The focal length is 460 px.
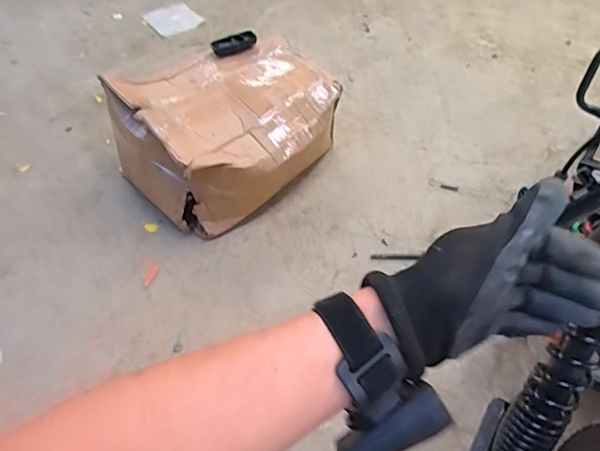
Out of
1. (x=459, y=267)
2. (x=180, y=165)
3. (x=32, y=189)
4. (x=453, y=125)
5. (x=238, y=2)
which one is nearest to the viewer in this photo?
(x=459, y=267)

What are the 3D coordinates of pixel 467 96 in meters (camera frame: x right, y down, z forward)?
(0.486, -0.374, 1.348)

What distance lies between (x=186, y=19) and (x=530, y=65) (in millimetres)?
1175

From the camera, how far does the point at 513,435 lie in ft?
1.491

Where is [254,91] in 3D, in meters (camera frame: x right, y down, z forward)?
(-0.100, -0.294, 1.015)

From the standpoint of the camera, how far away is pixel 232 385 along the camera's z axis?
0.229 metres

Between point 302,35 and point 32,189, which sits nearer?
point 32,189

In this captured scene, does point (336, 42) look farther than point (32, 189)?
Yes

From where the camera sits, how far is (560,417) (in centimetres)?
43.5

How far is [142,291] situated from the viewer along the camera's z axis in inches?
36.59

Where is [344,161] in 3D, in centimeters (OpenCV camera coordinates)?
(11.0, -15.8, 114.9)

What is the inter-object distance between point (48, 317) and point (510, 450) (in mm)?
837

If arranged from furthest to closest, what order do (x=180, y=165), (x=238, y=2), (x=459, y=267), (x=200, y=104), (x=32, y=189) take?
(x=238, y=2) > (x=32, y=189) > (x=200, y=104) > (x=180, y=165) > (x=459, y=267)

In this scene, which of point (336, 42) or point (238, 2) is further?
point (238, 2)

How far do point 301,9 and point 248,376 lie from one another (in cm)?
171.0

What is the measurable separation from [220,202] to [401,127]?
1.837 feet

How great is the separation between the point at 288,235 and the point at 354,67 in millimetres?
698

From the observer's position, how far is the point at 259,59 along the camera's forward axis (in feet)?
3.529

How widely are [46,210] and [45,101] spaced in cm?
50.7

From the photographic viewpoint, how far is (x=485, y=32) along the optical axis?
61.72 inches

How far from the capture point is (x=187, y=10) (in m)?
1.673

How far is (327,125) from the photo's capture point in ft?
3.435

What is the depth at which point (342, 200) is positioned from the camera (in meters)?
1.079
